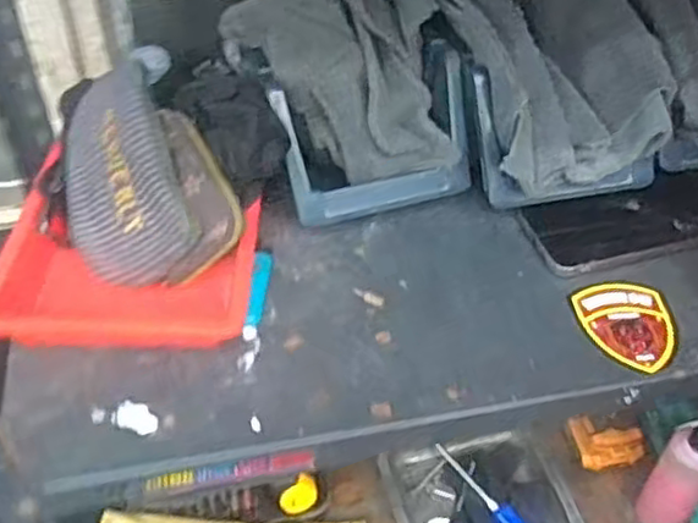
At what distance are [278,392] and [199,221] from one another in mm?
125

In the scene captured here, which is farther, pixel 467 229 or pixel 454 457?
pixel 454 457

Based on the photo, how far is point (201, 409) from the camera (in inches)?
18.99

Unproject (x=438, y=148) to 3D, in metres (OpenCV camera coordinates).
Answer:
(0.068, -0.086, 0.596)

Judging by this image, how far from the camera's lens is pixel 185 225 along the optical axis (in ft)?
1.710

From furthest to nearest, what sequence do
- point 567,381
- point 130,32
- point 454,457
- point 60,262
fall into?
point 454,457 → point 130,32 → point 60,262 → point 567,381

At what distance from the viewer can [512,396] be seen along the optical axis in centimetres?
49.1

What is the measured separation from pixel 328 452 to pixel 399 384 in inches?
2.50

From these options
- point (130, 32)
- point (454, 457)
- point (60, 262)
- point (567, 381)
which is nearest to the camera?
point (567, 381)

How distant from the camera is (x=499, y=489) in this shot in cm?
85.6

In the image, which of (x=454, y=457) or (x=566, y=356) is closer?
(x=566, y=356)

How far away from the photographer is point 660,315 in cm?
55.0

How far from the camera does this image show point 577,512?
82.7 centimetres

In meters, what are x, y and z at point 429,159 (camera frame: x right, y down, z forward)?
(0.061, -0.077, 0.596)

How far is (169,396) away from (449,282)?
211 mm

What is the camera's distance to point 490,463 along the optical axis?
879 mm

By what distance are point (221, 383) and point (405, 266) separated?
0.163 meters

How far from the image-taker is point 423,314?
55.0 centimetres

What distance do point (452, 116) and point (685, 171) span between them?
0.645 ft

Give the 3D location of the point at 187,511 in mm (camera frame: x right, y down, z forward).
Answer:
(-164, 255, 815)

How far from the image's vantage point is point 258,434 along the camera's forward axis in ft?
1.551

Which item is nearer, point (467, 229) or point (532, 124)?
point (532, 124)

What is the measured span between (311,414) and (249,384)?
4.5 centimetres
